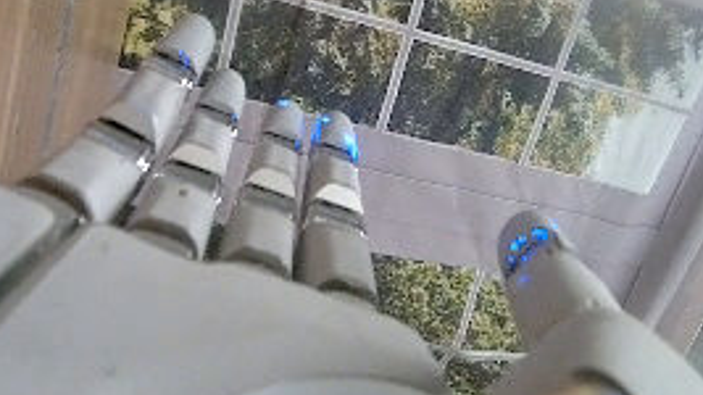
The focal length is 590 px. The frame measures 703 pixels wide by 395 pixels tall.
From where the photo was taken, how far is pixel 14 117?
0.300m

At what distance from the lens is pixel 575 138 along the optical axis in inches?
29.43

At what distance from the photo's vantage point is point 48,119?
0.374 meters

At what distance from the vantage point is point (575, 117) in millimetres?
734

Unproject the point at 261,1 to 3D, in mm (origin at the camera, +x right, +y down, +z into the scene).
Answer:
(-96, -195, 609)

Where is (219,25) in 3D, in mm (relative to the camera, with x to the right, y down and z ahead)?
(-142, -172, 611)

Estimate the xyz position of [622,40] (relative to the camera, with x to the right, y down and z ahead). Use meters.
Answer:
(0.324, -0.176, 0.699)

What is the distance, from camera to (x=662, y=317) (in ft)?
2.868

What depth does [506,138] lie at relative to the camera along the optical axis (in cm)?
73.1

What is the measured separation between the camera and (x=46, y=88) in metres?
0.346

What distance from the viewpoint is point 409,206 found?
747 millimetres

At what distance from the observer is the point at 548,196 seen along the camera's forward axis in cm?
77.7

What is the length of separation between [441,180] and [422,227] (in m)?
0.064
